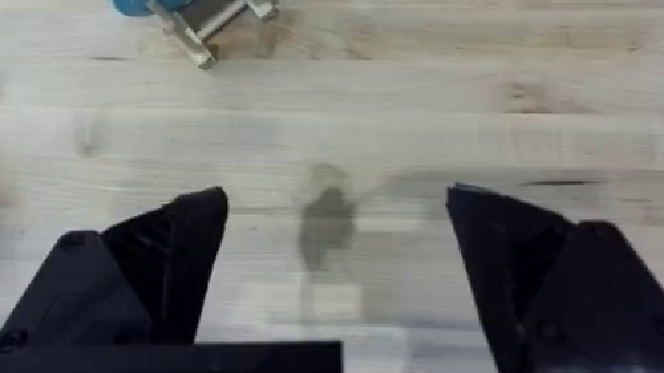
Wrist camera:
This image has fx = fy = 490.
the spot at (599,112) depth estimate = 0.403 m
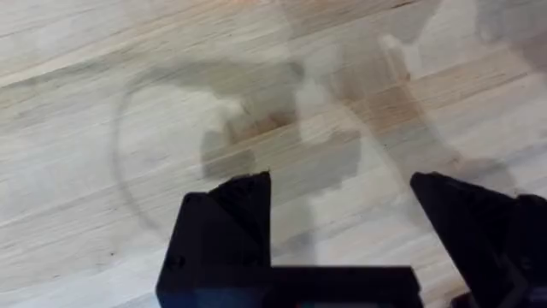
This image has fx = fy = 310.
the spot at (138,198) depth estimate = 0.364 m
